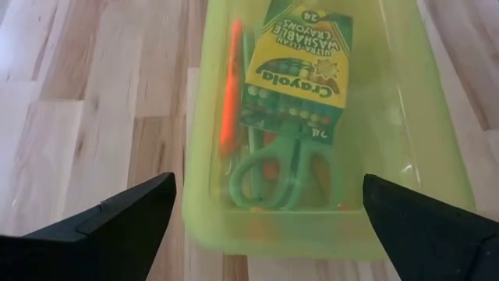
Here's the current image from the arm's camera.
How far to the left or right of where the gripper is pointing is the crayon box at 304,58? I need it in metres. Answer: 0.028 m right.
Should the gripper go up or down in the onboard camera view so it's aimed squarely at the crayon box at 304,58? Answer: Up.
tcp to the crayon box at 304,58 along the approach axis, how far
I need it in metres. Answer: About 0.098 m.
